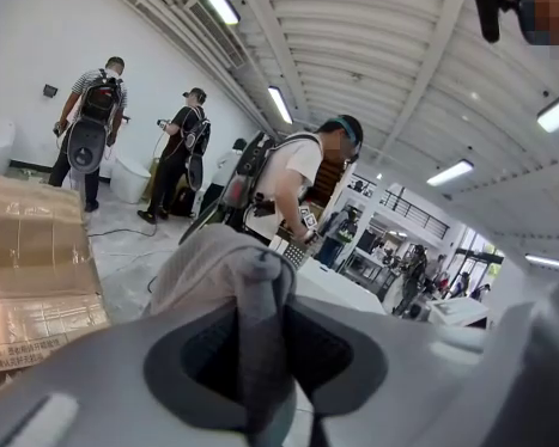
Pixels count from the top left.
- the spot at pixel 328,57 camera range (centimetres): 169.5
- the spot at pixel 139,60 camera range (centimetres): 144.2
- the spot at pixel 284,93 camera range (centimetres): 294.9
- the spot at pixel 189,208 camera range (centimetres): 266.5
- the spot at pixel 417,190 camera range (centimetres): 345.3
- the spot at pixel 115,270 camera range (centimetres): 101.2
